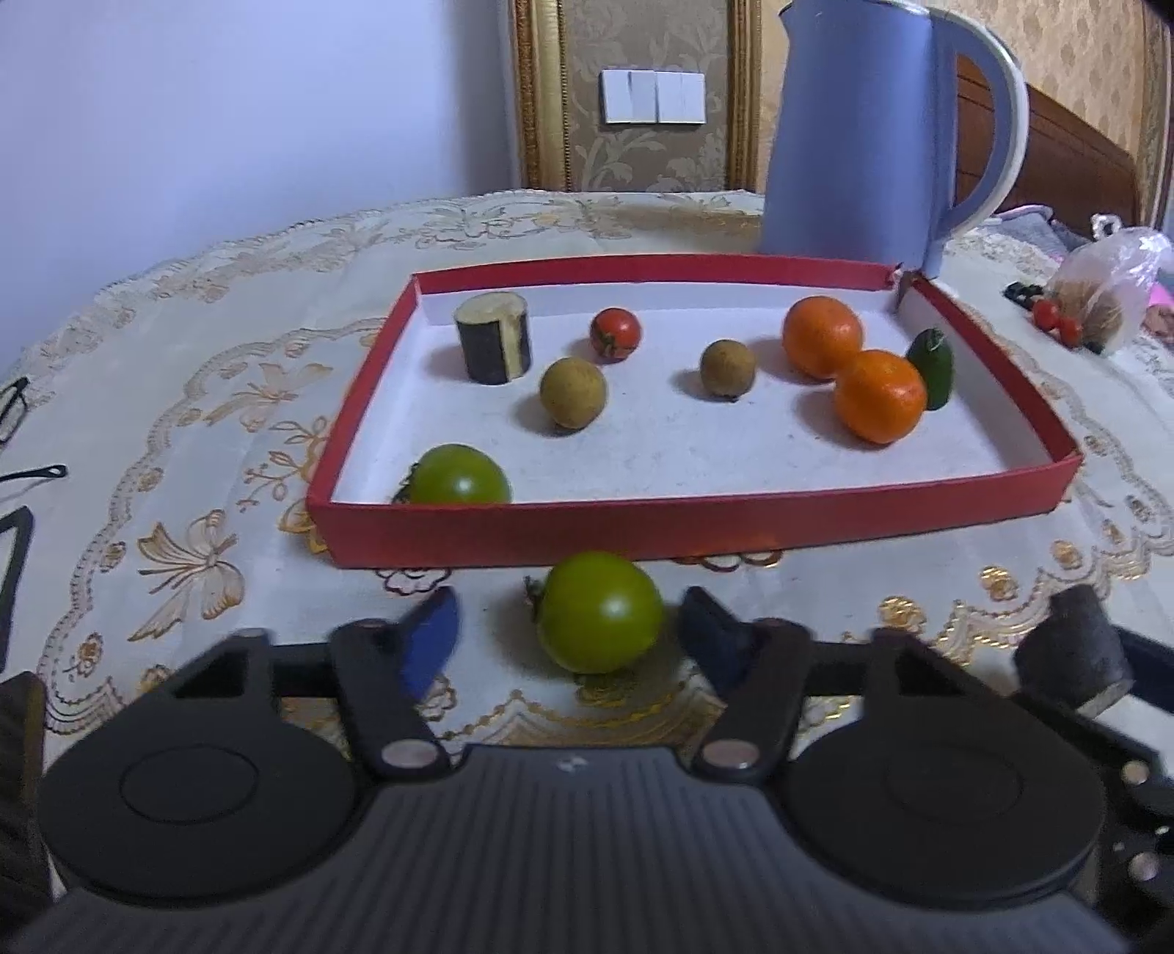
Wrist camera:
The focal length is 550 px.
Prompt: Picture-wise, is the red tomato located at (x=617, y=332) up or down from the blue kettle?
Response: Down

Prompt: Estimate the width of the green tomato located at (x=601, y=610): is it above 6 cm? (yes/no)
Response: No

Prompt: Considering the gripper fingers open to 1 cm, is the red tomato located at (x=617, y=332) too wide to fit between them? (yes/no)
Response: Yes

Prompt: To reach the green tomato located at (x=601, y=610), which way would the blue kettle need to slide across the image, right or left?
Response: Left

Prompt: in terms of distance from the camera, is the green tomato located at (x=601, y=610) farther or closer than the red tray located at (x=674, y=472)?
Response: Closer

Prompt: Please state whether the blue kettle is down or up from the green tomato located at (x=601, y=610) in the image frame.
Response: Up

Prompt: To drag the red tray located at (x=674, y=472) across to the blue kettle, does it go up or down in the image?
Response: Up

